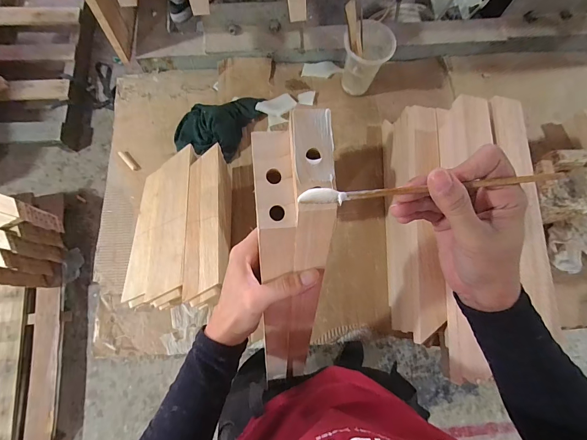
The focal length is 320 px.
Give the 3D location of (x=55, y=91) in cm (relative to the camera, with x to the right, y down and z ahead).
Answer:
(-102.8, -55.9, 137.1)

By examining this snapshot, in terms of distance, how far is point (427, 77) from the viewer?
0.83 metres

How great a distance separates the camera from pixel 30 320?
3.988ft

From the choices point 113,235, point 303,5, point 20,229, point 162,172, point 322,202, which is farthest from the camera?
point 20,229

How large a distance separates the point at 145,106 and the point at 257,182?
2.257 feet

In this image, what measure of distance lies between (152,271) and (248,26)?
62.7 cm

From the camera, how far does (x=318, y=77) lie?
818 millimetres

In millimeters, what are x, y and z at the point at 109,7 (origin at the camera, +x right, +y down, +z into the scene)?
(-388, -448, 668)

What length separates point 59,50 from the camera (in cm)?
145.0

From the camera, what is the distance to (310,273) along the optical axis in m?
0.28

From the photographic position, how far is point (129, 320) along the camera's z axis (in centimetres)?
67.4

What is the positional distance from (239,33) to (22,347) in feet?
4.43

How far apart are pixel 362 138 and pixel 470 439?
4.015ft

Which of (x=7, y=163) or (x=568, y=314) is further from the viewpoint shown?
(x=7, y=163)

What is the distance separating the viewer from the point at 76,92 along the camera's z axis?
1.43 meters

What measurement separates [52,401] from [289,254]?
1.39 m

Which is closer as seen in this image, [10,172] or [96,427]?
[96,427]

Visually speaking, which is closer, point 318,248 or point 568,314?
point 318,248

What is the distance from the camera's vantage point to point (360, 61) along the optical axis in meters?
0.70

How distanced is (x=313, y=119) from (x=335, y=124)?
0.61 m

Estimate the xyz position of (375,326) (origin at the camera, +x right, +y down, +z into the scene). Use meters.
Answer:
(0.176, 0.229, 0.682)

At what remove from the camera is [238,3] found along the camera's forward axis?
2.478ft

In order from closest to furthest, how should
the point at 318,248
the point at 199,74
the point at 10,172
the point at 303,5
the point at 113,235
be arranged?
the point at 318,248 < the point at 303,5 < the point at 113,235 < the point at 199,74 < the point at 10,172
